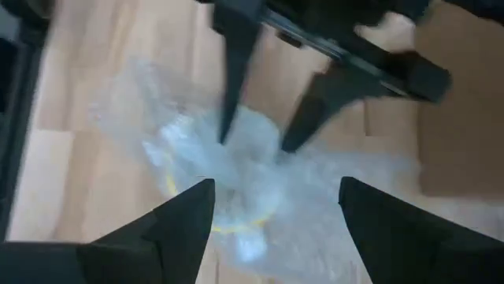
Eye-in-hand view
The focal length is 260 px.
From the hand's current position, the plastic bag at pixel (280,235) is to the right.
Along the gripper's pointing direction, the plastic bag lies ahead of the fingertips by 5.4 inches.
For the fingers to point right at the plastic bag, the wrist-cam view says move down.
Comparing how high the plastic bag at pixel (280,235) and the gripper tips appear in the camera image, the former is lower.
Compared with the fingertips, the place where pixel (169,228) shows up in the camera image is lower.
